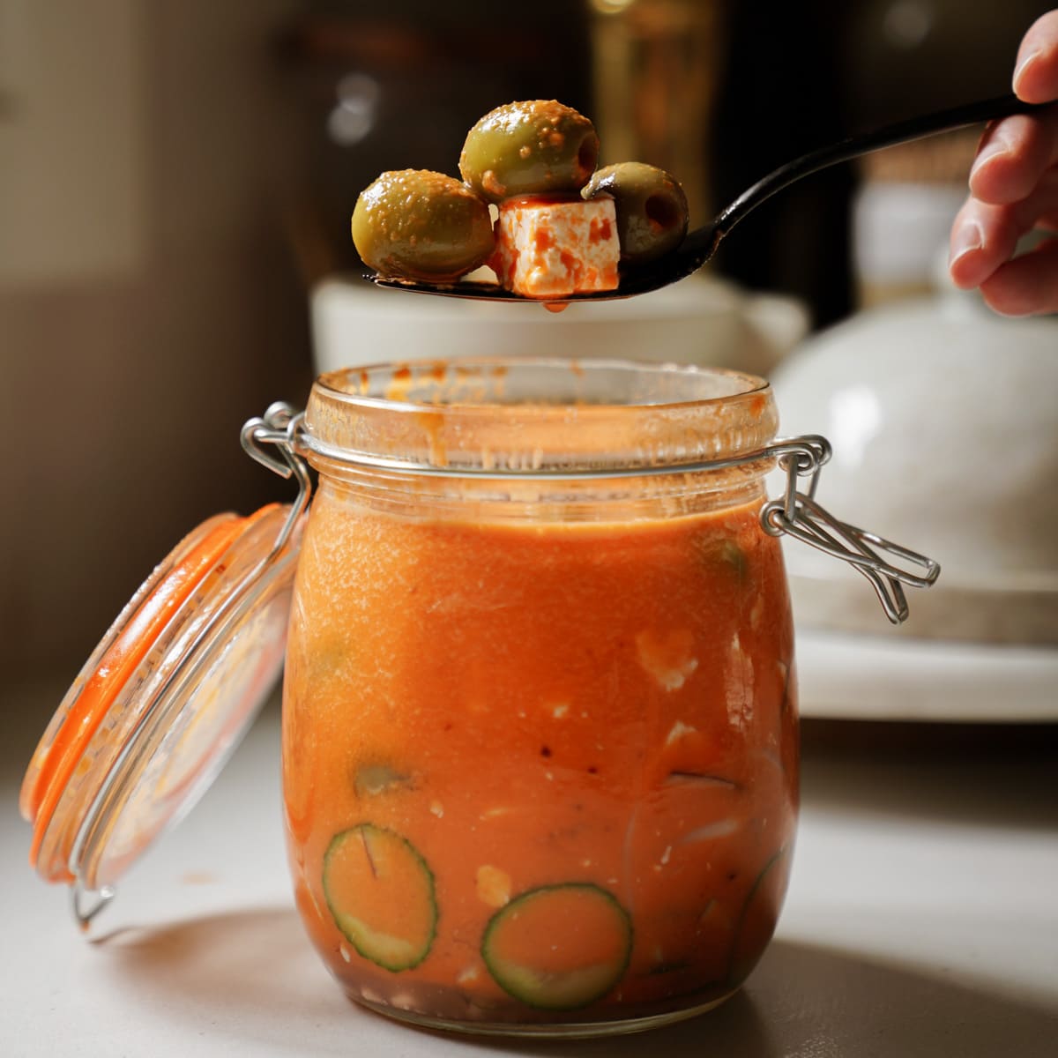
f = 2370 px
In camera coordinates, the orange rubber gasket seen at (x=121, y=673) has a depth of 0.505 m.
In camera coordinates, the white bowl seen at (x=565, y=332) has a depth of 0.756 m.
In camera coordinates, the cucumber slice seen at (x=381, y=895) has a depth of 0.487 m.
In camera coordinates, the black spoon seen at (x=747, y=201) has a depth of 0.526 m.
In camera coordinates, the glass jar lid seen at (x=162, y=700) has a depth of 0.501 m.
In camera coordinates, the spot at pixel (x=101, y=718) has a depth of 0.504 m.
